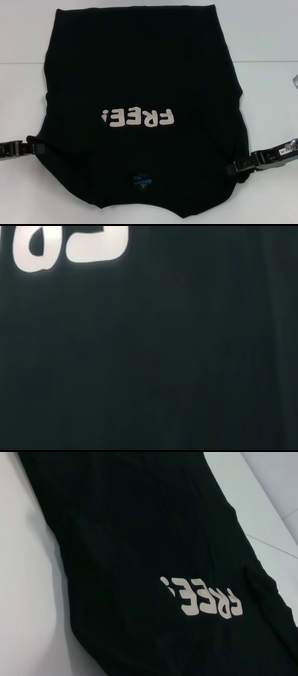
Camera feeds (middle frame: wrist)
What distance separates the shirt at x=178, y=401 from the camera? Use centimeters. Digits only.
24.2
What's nearer the camera in this picture, point x=2, y=421 or point x=264, y=235?
point x=264, y=235
How far off is point x=220, y=385 from whoever took this picture? Use centimeters. Digits only.
23.4
Depth to point x=193, y=352, please. Use centimeters. Digits only.
24.5
